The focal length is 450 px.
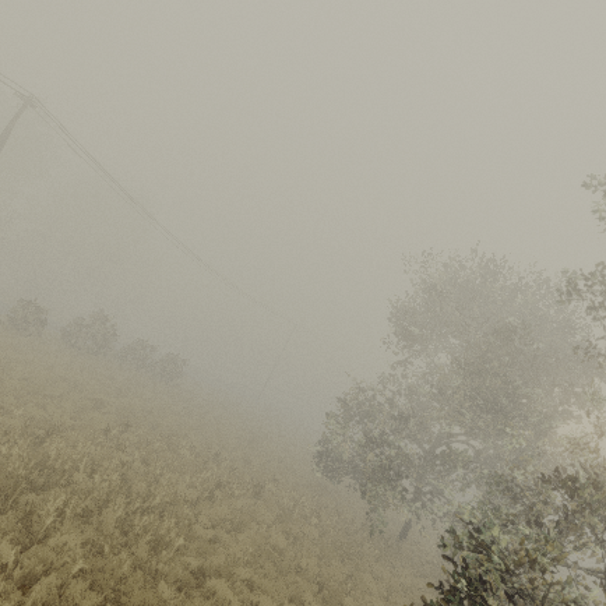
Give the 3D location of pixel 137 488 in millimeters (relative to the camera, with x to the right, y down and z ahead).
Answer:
(-4594, 5175, 12040)

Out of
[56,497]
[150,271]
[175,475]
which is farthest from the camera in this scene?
[150,271]

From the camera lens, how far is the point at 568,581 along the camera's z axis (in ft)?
21.1

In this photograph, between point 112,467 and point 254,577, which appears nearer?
point 254,577

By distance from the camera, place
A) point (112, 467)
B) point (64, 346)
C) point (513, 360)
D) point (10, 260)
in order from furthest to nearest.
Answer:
point (10, 260) > point (64, 346) > point (513, 360) > point (112, 467)

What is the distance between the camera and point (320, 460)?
23.2m

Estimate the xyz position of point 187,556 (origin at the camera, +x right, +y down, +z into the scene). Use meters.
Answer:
(-2.71, 5.99, 10.10)

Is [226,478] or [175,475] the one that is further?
[226,478]

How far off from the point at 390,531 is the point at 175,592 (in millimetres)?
15986

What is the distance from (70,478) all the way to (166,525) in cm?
288

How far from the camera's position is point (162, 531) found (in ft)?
32.6

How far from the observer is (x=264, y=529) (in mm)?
13800

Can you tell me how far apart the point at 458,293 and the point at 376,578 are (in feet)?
47.6

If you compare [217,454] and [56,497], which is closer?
[56,497]

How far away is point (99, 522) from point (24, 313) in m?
22.6

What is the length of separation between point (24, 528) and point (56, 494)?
3.21 ft

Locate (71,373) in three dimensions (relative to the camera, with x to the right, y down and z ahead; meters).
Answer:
(-11.58, 3.62, 22.09)

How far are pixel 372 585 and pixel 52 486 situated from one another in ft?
31.6

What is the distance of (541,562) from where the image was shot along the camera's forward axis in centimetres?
678

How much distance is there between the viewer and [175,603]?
8109mm
